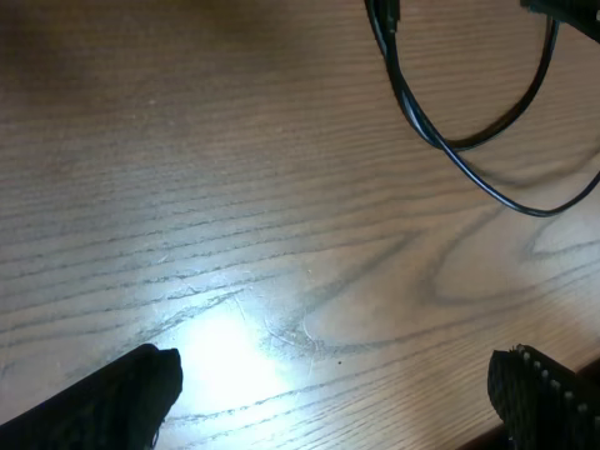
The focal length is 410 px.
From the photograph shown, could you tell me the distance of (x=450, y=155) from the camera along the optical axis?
0.801ft

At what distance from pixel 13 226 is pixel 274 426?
0.172 m

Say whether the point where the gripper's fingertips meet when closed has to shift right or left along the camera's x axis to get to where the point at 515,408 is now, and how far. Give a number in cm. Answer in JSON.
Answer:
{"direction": "right", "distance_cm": 4.0}

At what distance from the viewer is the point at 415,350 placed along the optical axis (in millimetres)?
274

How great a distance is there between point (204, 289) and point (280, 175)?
0.227 ft

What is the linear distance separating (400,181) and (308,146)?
0.063m

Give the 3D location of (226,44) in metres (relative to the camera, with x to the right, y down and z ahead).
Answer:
(-0.033, -0.082, 0.187)

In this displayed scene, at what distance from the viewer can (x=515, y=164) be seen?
0.889ft

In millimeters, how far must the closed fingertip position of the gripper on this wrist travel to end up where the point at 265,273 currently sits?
128

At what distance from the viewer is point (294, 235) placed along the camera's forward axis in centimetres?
22.1

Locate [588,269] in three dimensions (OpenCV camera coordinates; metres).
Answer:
(0.252, 0.039, 0.331)

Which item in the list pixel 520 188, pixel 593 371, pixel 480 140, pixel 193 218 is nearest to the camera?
pixel 193 218

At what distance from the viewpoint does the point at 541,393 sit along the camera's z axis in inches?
2.91

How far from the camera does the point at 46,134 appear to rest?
171mm

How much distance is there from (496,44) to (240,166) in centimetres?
17.8

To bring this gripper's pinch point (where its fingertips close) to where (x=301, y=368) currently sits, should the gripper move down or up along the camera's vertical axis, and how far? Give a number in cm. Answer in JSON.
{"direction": "down", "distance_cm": 5.2}

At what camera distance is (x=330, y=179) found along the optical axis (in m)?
0.222

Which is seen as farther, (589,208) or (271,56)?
(589,208)

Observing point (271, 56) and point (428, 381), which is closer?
point (271, 56)

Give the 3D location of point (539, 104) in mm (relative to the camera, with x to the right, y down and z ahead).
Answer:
(166, -84, 267)

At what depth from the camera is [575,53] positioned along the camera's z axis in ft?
0.881

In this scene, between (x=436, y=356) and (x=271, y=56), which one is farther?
(x=436, y=356)

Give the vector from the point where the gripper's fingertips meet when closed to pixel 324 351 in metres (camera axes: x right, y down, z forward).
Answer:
(0.007, 0.043, 0.151)

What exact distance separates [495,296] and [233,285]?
0.199 m

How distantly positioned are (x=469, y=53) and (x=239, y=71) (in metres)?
0.141

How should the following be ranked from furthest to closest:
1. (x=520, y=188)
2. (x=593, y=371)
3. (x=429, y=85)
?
1. (x=593, y=371)
2. (x=520, y=188)
3. (x=429, y=85)

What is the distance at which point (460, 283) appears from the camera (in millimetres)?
276
